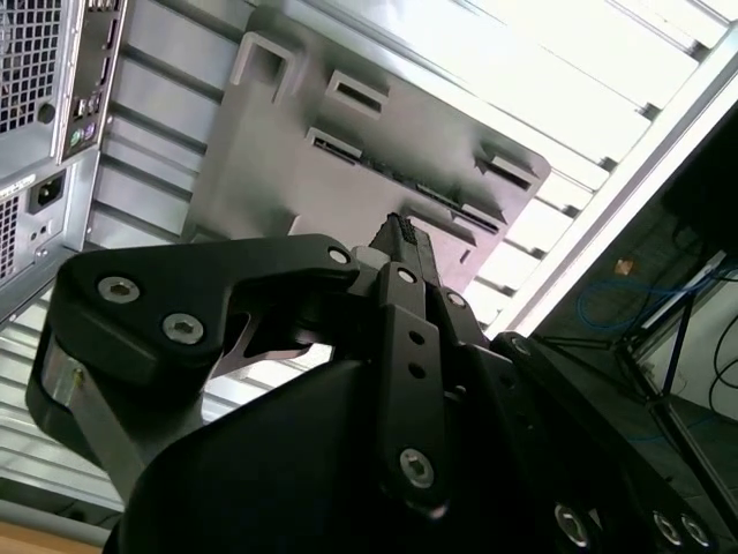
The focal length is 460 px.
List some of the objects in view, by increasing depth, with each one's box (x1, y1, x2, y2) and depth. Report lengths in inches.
metal computer case: [0, 0, 126, 322], 8.9 in
black metal stand: [533, 292, 738, 539], 43.0 in

